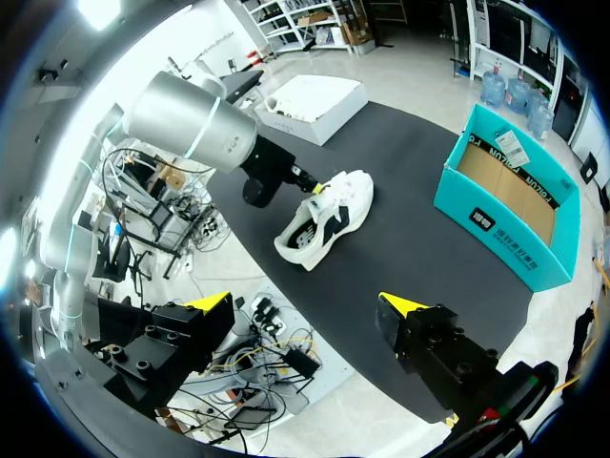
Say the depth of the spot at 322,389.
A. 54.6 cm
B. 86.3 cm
B.
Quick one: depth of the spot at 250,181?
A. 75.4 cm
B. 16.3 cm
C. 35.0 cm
C.
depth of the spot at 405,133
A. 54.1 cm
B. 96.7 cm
A.
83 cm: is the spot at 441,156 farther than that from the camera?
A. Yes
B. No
B.
